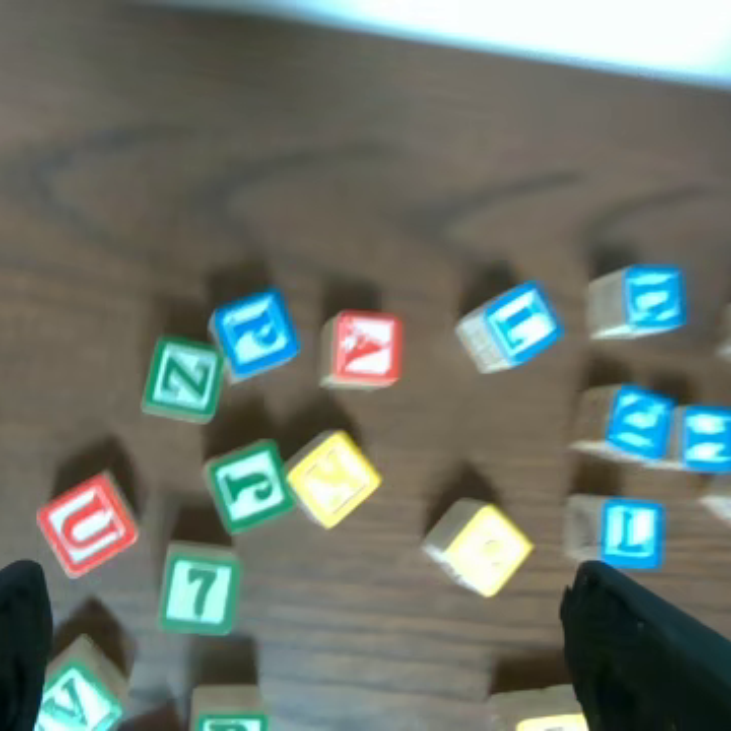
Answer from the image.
**Going 25 cm along the direction the fingers point: short of the red-lettered cube located at (x=86, y=518) still? Reply YES or NO.**
NO

**How far forward is the pale numbered cube located at (x=474, y=541), measured from the fingertips along where the gripper points? (in cm) Use a full sentence.**
The forward offset of the pale numbered cube located at (x=474, y=541) from the gripper's fingertips along the tool axis is 16.0 cm.

**How far are the pincers' tips from the yellow-faced cube located at (x=334, y=478)? (in cm) Use a full sentence.**
The distance from the fingertips to the yellow-faced cube located at (x=334, y=478) is 19.1 cm.

**What left-right shift would put the TCP in line with the red-lettered cube located at (x=86, y=518)? (in cm) Use a full sentence.**
The lateral shift required before the jaws line up with the red-lettered cube located at (x=86, y=518) is 8.5 cm to the left.

**left or right to line up w/ the pale numbered cube located at (x=474, y=541)? Use a full sentence.**
With respect to the fingers, the pale numbered cube located at (x=474, y=541) is located on the right.

